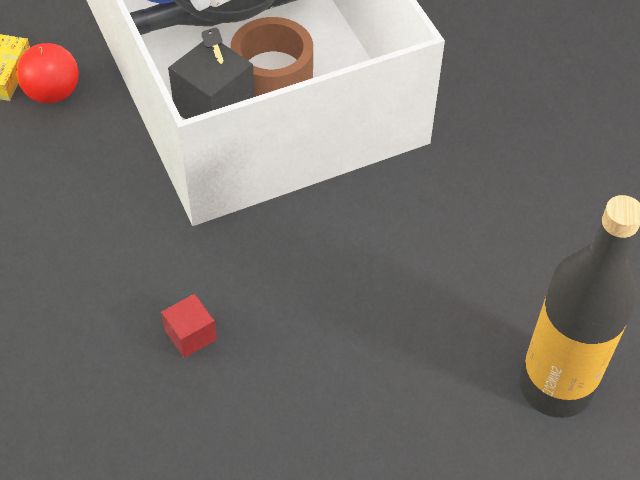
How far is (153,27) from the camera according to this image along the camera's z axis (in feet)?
4.56

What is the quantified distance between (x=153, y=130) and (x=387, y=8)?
0.30 meters

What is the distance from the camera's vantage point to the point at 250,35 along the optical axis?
1.37 metres

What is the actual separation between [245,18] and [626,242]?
1.934 feet

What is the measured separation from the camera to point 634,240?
1252mm

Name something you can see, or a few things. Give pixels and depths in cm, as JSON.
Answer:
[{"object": "box", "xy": [210, 80], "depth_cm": 127.5}, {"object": "bottle", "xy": [583, 317], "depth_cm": 97.5}]

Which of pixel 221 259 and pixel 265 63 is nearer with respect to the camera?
pixel 221 259

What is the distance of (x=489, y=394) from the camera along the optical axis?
1.14 metres

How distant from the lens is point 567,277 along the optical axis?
0.98 m

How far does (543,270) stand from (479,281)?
0.239 feet

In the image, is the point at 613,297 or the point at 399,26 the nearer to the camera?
the point at 613,297

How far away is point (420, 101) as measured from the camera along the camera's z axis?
49.46 inches

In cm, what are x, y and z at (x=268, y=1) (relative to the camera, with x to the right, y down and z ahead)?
(-6.0, -28.0, 131.3)

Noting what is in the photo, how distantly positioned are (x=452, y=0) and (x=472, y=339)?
0.51 meters

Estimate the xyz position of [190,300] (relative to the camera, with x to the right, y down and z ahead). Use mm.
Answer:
(-134, 62, 1155)

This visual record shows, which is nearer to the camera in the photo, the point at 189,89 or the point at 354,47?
the point at 189,89

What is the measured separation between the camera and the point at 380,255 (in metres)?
1.24

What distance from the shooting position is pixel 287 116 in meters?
1.18
